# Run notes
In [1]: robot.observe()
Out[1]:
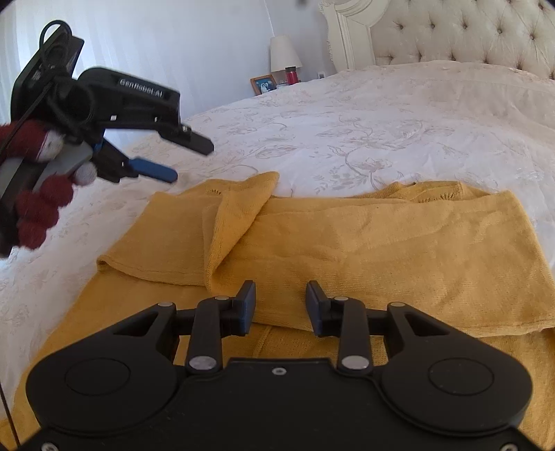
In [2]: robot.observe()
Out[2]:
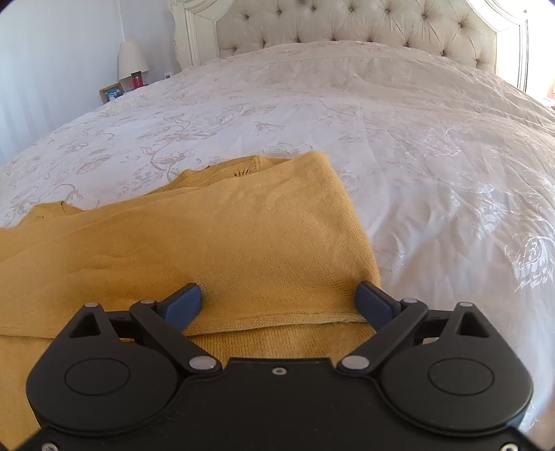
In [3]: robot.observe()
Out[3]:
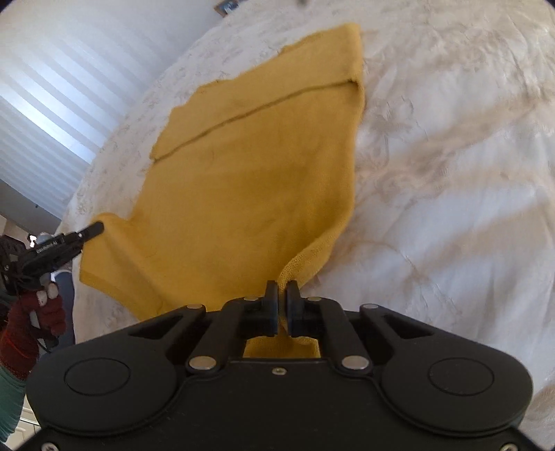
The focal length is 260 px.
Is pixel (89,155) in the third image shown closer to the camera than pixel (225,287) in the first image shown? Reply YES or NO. NO.
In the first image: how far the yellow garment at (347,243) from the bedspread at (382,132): 0.289 metres.
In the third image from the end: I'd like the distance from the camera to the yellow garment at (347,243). 0.185 metres.
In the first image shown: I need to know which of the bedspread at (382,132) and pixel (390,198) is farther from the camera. The bedspread at (382,132).
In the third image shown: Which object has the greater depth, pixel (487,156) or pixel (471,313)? Pixel (487,156).
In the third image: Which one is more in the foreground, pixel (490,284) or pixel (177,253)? Pixel (490,284).
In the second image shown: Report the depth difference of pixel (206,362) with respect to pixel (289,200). -0.128 metres.
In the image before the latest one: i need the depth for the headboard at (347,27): 0.784 metres.
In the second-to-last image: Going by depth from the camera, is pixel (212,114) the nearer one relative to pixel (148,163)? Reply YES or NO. NO.
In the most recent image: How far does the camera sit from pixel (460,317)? 0.113 metres.
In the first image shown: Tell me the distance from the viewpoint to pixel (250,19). 1.302 metres.
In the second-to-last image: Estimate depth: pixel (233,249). 0.153 metres.
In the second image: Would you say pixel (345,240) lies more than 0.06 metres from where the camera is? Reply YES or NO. YES.
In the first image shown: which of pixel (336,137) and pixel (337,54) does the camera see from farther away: Pixel (337,54).
